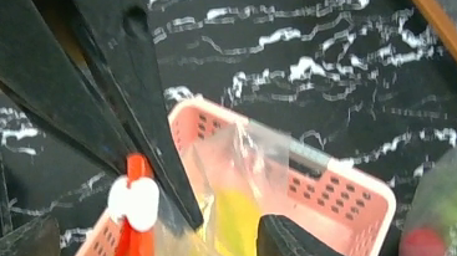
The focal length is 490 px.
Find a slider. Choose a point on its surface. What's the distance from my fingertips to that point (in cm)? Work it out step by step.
Where the fingertips would meet: at (158, 222), depth ≈ 14.9 cm
Slider: at (132, 204), depth ≈ 14.6 cm
Ahead = object depth - fingertip depth = 14.6 - 14.9 = -0.3 cm
Right of the fingertips ≈ -0.8 cm
Down from the fingertips ≈ -0.6 cm
Total distance = √(ahead² + right² + down²) = √((-0.3)² + (-0.8)² + (-0.6)²) = 1.0 cm
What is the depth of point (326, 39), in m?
0.584
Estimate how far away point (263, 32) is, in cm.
58.8
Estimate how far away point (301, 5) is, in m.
0.606
